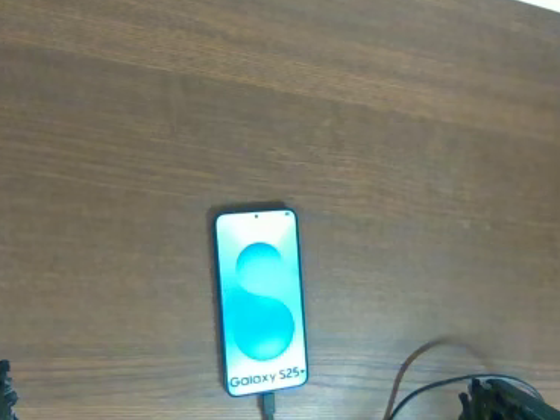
the phone end-to-end length	16cm
the phone - width	8cm
camera-to-phone distance	43cm
